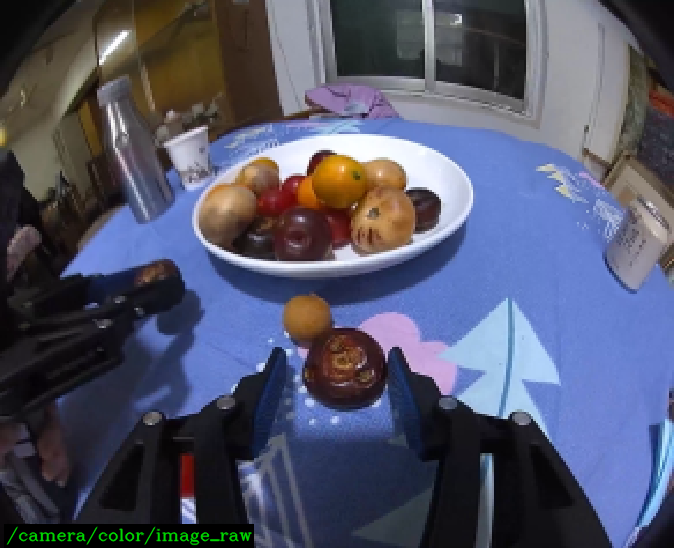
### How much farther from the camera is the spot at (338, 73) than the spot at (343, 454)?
0.992 metres

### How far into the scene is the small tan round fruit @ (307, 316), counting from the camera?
0.137 metres

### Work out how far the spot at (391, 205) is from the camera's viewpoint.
0.155 metres

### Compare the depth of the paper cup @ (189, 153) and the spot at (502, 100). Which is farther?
the spot at (502, 100)

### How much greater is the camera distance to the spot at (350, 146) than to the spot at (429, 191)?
0.106 metres

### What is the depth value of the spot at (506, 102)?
0.867 metres

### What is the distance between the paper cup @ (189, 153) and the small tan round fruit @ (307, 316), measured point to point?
0.315 metres

